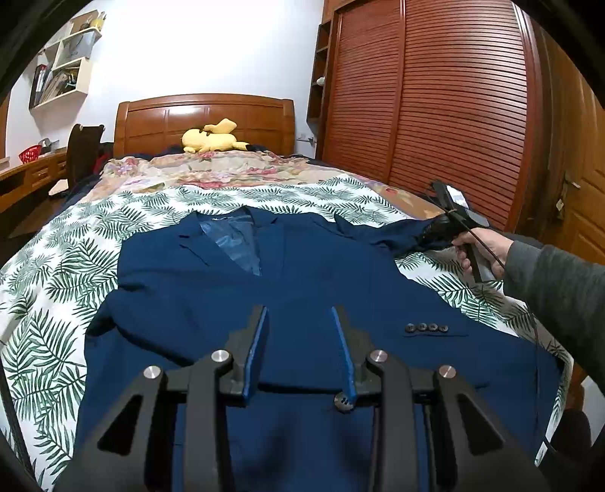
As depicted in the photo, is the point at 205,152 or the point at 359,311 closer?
the point at 359,311

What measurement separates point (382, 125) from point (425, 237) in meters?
0.911

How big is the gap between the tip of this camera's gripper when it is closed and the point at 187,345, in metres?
0.141

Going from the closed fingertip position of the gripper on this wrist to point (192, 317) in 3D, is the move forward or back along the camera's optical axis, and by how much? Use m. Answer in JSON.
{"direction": "forward", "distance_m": 0.102}

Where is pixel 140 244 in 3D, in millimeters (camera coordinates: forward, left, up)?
(345, 287, 12)

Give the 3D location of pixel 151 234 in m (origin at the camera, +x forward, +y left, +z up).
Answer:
(0.385, 0.291, 0.033)

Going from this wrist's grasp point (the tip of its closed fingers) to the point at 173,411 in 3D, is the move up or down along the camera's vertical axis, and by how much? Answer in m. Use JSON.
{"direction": "down", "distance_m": 0.019}

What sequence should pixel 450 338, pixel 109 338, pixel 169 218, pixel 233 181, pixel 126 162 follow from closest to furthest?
pixel 109 338, pixel 450 338, pixel 169 218, pixel 233 181, pixel 126 162

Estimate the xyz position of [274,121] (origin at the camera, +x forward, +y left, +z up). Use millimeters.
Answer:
(1674, 215, 1060)

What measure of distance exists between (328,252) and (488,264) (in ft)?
0.948

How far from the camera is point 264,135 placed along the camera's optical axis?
1665 millimetres

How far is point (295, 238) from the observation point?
44.8 cm

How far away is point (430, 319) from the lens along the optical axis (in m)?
0.258

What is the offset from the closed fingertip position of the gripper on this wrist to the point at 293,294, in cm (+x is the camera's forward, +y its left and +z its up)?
(17.2, 0.9, -2.1)

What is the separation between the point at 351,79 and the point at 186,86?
1.233m

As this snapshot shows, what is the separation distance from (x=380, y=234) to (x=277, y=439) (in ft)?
1.320

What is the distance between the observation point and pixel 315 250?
404 mm

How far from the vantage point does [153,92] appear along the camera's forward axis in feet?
3.912

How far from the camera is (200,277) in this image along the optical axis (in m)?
0.302

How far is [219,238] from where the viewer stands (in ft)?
1.390

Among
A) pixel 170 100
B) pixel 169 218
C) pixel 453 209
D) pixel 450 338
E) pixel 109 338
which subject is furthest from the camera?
pixel 170 100

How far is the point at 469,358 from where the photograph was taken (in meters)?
0.195

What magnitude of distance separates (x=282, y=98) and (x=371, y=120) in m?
0.965

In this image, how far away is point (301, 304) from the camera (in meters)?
0.284

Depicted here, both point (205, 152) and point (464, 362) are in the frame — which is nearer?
point (464, 362)

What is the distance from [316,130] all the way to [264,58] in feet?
2.699

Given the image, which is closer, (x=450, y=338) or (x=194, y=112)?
(x=450, y=338)
